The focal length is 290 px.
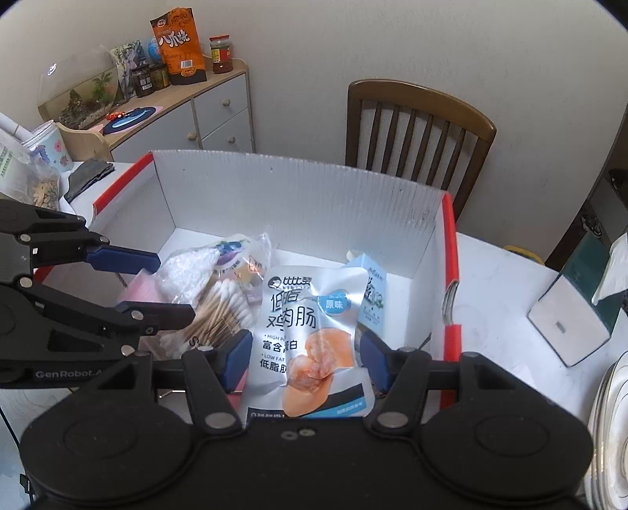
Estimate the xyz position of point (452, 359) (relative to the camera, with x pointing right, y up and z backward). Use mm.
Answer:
(68, -43, -121)

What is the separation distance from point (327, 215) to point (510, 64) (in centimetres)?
81.6

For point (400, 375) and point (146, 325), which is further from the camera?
point (146, 325)

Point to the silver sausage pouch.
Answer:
(310, 337)

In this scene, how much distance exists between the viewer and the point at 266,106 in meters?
0.922

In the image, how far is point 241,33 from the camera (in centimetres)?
71.6

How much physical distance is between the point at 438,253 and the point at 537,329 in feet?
0.598

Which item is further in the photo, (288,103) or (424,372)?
(288,103)

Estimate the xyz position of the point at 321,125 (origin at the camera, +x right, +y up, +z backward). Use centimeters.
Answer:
(4.5, 48.9, -92.0)

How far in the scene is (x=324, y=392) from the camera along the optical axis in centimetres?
12.8

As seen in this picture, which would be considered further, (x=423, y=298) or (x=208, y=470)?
(x=423, y=298)

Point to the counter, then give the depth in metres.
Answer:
(495, 298), 0.266 metres

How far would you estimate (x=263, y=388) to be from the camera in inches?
5.32

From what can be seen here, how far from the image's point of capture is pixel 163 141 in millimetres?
595

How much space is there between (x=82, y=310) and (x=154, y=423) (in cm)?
8.8

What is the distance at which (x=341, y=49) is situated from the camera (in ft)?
2.273

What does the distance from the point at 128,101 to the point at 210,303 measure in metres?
0.862

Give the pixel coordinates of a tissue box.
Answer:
(569, 322)

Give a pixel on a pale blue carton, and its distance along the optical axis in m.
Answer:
(373, 298), 0.223 m

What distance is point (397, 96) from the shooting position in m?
0.727

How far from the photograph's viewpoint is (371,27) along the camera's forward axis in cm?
60.9
